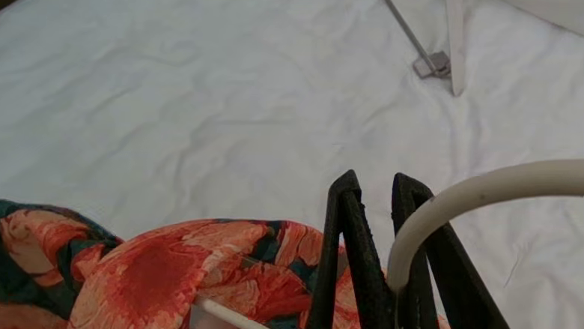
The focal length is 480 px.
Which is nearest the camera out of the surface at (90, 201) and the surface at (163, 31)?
the surface at (90, 201)
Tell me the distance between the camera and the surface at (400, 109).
662 mm
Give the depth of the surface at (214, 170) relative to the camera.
623 mm
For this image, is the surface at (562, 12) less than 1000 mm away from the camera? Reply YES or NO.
YES
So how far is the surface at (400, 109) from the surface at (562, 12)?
305 mm
